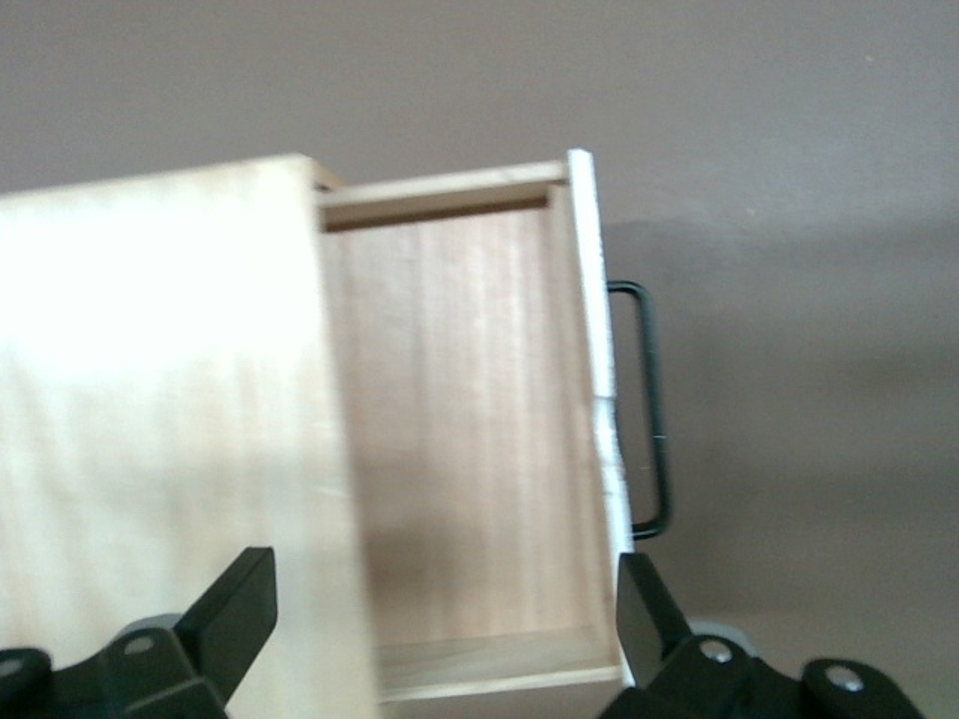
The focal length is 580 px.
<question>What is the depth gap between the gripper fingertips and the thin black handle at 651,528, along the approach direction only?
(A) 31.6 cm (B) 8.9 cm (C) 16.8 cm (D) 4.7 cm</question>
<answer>A</answer>
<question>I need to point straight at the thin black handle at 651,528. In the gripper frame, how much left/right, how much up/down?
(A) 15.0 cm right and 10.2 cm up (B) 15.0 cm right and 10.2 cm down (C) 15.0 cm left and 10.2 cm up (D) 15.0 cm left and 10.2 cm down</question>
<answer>B</answer>
